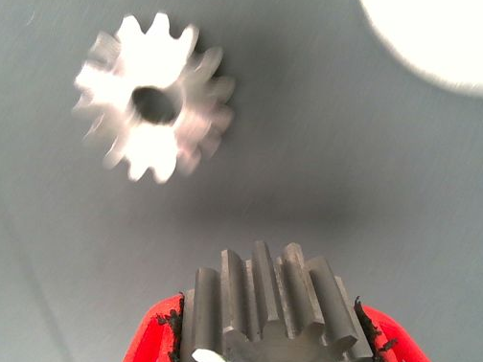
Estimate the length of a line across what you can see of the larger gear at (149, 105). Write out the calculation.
Physical span ≈ 4.8 cm
Edge pixels: (124, 158), (190, 24)
Span in the image = √((190 − 124)² + (158 − 24)²) = 149 px
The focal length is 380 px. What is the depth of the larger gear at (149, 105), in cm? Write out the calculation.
Distance = focal length × physical span / span in the image = 380 × 4.8 / 149 = 12.2 cm
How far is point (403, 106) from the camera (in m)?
0.155
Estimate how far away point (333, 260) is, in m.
0.192
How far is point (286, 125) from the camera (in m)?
0.157
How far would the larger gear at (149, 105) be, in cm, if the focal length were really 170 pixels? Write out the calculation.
Distance = focal length × physical span / span in the image = 170 × 4.8 / 149 = 5.5 cm
